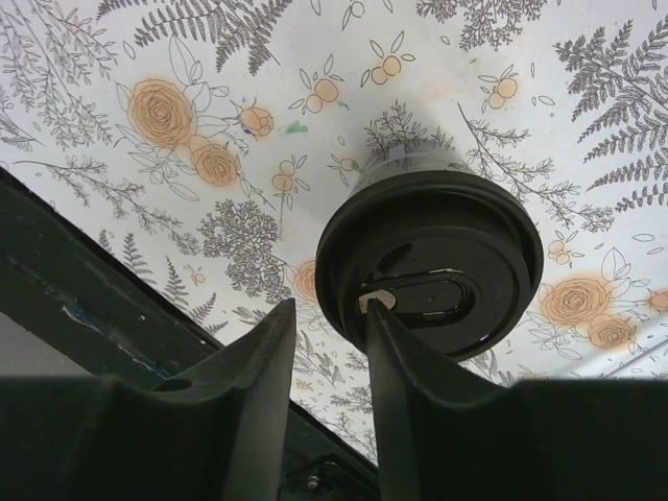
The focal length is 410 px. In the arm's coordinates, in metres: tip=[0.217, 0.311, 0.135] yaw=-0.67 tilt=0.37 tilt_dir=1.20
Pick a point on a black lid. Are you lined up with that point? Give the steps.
Black lid: pixel (444, 240)
Going straight down, the gripper lands at: (332, 299)
Gap right in the image ≈ 0.037 m
Gap up in the image ≈ 0.027 m
Image right, in the arm's axes = (cos(yaw), sin(yaw)) = (cos(-0.67), sin(-0.67)) = (0.784, -0.621)
Image up, in the arm's axes = (-sin(yaw), cos(yaw)) = (0.621, 0.784)
Move = gap right * image right + gap up * image up = 0.037 * (0.784, -0.621) + 0.027 * (0.621, 0.784) = (0.046, -0.002) m
Goal = tip + move = (0.217, 0.311) + (0.046, -0.002) = (0.263, 0.309) m
Distance to move = sqrt(0.046^2 + (-0.002)^2) = 0.046 m
Lined up (within 0.02 m)? 0.046 >= 0.02, so no
